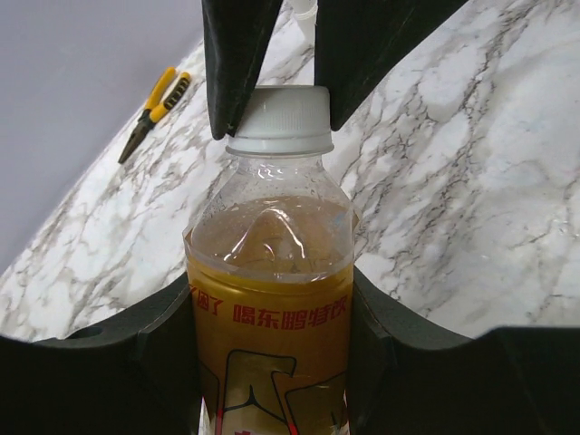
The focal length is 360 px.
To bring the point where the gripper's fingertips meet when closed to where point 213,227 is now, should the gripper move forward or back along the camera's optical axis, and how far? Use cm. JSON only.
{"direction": "back", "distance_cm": 4.9}

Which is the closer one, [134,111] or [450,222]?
[450,222]

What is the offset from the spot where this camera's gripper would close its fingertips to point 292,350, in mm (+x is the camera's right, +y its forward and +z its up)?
(7, -52, -16)

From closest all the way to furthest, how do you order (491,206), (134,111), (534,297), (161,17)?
(534,297) < (491,206) < (161,17) < (134,111)

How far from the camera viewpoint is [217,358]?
0.103 meters

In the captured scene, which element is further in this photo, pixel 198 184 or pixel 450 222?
pixel 198 184

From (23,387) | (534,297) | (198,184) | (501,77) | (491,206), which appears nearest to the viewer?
(23,387)

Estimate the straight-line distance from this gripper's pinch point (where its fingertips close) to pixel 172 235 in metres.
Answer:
0.302

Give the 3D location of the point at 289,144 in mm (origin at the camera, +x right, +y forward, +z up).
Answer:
(-1, 94, 20)

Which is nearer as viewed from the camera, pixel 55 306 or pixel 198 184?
pixel 198 184

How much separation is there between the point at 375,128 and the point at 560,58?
0.497 ft

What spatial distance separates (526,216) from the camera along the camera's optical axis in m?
0.252

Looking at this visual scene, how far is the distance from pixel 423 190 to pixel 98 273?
41.1cm

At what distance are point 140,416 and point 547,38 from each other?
37.6cm

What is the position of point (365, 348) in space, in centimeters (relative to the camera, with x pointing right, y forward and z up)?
(1.9, 9.3, -3.3)

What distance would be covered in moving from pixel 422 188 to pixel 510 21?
0.171 m

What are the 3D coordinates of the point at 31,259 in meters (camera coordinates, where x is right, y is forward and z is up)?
(-0.414, 0.556, -0.060)

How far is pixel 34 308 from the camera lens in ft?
1.650

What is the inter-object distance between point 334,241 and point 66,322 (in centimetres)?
48.8

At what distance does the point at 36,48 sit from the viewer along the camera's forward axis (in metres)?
0.456

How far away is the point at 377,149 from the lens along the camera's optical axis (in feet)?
1.079

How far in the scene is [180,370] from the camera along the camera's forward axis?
97 mm

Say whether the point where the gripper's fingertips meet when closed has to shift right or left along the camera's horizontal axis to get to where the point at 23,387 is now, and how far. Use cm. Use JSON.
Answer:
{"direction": "left", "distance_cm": 2.7}

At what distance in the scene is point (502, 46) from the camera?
0.305 meters

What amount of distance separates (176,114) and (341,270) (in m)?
0.474

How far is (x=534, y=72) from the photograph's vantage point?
0.285m

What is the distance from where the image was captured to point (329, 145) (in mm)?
102
